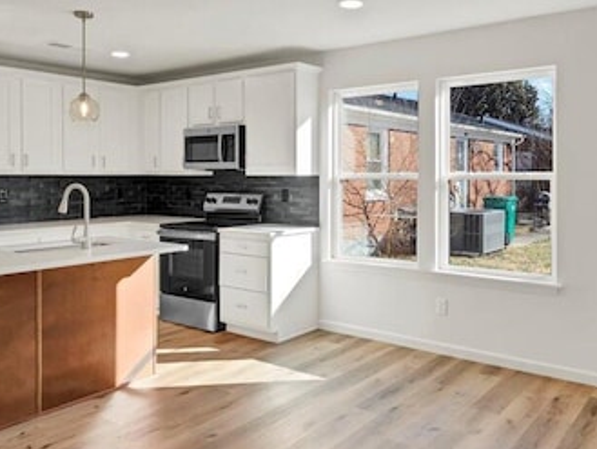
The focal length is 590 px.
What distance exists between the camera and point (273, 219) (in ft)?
17.9

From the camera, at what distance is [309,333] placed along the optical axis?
4940 mm

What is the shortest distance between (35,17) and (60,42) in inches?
29.9

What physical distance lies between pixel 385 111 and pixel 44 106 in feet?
9.90

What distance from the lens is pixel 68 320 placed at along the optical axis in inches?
136

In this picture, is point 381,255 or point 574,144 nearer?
point 574,144

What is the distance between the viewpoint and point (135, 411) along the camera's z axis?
338 centimetres

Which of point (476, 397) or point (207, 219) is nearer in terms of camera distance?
point (476, 397)

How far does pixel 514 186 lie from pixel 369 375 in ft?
5.35

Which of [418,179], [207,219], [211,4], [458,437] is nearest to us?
[458,437]

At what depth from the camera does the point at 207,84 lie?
5.32 m

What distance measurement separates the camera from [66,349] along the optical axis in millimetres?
3446

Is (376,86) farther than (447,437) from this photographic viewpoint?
Yes

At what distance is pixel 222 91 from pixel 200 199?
4.42 ft

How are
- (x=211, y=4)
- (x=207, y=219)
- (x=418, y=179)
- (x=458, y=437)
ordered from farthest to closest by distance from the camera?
(x=207, y=219) → (x=418, y=179) → (x=211, y=4) → (x=458, y=437)

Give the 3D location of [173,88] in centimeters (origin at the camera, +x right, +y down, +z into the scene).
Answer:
(-121, -132, 568)

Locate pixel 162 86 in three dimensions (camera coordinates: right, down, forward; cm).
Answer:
(-133, -136, 578)

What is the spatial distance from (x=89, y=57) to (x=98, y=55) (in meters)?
0.14

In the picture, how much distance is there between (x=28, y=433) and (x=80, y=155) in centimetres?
308

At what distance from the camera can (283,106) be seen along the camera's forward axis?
4799 millimetres

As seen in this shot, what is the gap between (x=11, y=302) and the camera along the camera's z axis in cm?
318

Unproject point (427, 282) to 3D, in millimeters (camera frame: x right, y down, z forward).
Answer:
(969, 426, 4430)

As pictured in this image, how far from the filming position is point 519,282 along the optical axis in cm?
397
